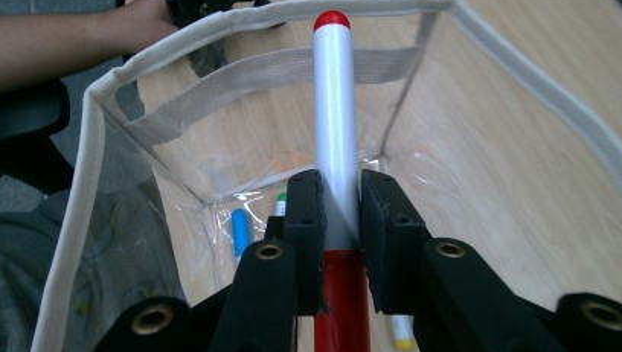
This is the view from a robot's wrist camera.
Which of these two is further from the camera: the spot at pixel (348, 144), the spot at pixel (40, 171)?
the spot at pixel (40, 171)
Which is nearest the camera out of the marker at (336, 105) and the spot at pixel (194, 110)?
the marker at (336, 105)
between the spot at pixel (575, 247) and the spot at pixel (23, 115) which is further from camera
the spot at pixel (23, 115)
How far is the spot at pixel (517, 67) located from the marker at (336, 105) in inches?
3.8 in
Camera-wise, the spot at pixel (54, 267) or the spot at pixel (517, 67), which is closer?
the spot at pixel (54, 267)
